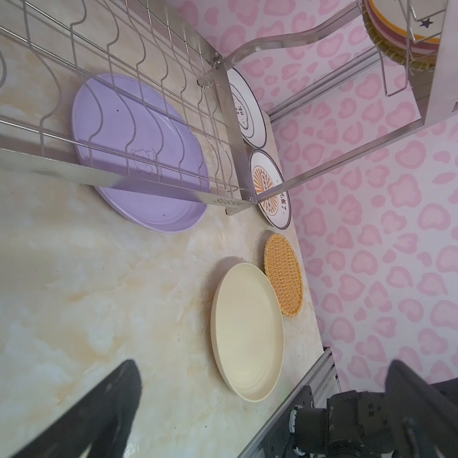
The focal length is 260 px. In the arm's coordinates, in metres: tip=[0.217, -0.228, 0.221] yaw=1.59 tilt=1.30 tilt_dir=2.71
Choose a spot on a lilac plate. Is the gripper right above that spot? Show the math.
Lilac plate: at (154, 210)
Where the gripper would land: (15, 397)
Error right in the picture ≈ 0.063 m
Error up in the picture ≈ 0.195 m
Picture right, in the arm's axes = (cos(yaw), sin(yaw)) = (cos(1.59), sin(1.59)) = (-0.019, 1.000)
Picture up, in the arm's axes = (-sin(yaw), cos(yaw)) = (-1.000, -0.019)
Move = error right × picture right + error up × picture up = 0.063 × (-0.019, 1.000) + 0.195 × (-1.000, -0.019) = (-0.196, 0.059) m
Target = tip + move = (0.217, -0.228) + (-0.196, 0.059) = (0.021, -0.169) m
Length of the move = √((-0.196)² + 0.059²) = 0.205 m
Lined up (within 0.02 m)? 0.205 ≥ 0.02, so no
